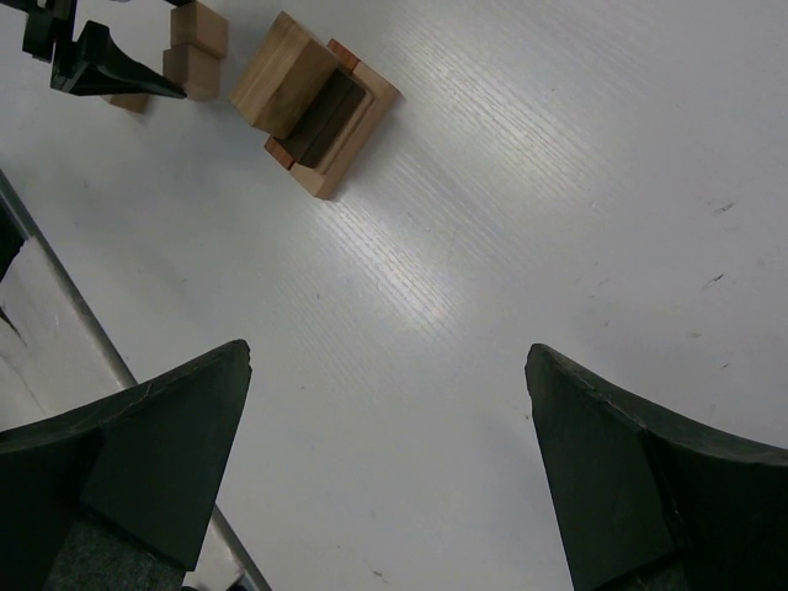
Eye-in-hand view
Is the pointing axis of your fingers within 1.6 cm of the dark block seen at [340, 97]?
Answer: Nope
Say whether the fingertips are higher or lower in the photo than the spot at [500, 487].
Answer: The fingertips are higher in the photo.
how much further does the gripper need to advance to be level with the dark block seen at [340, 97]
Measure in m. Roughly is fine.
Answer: 0.19 m ahead.
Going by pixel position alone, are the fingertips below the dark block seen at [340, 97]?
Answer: Yep.
